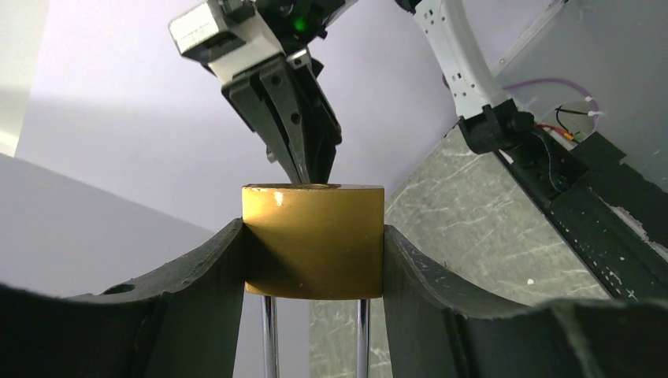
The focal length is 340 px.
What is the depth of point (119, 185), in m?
0.922
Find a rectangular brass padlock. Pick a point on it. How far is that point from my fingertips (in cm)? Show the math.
Where the fingertips would meet: at (319, 231), depth ≈ 14.9 cm
Rectangular brass padlock: at (313, 222), depth ≈ 13.0 cm
Ahead = object depth - fingertip depth = 13.0 - 14.9 = -1.9 cm
Right of the fingertips ≈ -0.1 cm
Down from the fingertips ≈ -0.5 cm
Straight-line distance = √(ahead² + right² + down²) = √((-1.9)² + (-0.1)² + (-0.5)²) = 2.0 cm
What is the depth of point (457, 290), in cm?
7.9
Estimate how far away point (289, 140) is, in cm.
28.6
